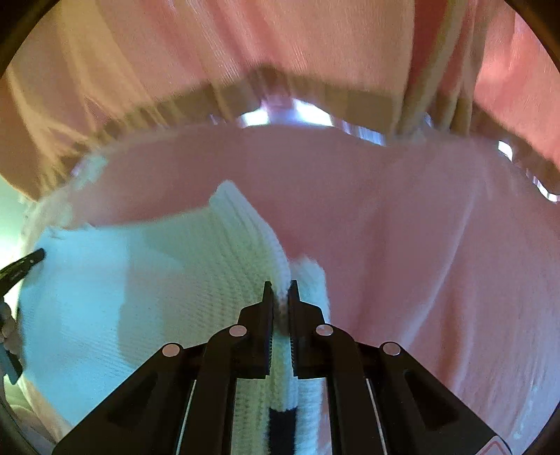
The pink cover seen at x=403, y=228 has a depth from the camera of 17 centimetres.
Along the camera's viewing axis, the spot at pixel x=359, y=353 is 6 centimetres out.
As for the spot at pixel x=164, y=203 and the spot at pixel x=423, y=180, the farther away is the spot at pixel x=164, y=203.
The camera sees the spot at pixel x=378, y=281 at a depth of 15 centimetres.
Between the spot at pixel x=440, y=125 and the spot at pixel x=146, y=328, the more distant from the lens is the spot at pixel x=440, y=125.
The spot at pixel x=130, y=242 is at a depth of 19 centimetres.
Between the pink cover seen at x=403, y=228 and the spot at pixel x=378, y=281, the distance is 6 centimetres.
